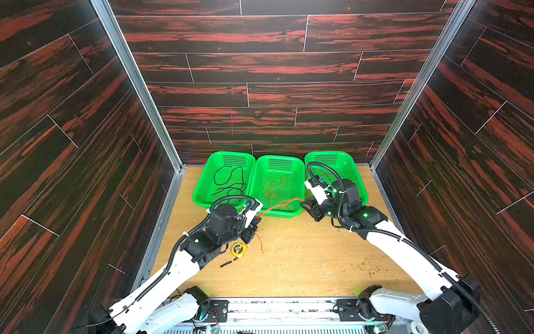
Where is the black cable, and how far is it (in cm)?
(229, 187), 112.0 cm
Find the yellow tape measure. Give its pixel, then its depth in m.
(239, 250), 0.885 m
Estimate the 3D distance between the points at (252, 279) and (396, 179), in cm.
86.0
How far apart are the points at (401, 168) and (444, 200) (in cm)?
28.5
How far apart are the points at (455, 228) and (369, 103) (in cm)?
60.0
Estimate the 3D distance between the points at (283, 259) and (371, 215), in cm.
45.9
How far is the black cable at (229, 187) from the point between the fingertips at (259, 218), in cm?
43.1
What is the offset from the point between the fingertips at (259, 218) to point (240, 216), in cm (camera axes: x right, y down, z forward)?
-5.8, -1.8, -8.0
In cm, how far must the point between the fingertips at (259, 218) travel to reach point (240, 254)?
23.8
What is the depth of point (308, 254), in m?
0.894
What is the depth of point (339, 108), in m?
0.955
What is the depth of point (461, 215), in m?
0.699
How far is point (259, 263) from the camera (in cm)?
87.1
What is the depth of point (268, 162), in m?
1.155
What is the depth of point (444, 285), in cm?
40.5
